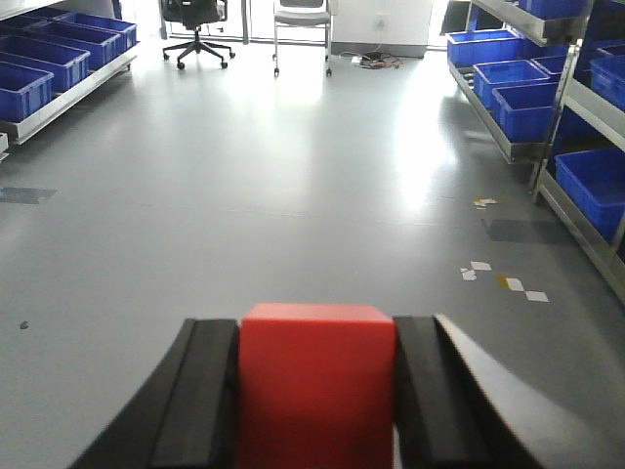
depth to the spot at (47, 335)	1.46 m
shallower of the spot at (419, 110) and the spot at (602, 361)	the spot at (602, 361)
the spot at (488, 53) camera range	3.46 m
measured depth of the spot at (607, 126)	1.65 m
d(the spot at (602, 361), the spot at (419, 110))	2.18 m
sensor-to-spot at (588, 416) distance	1.27 m
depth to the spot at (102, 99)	3.27 m
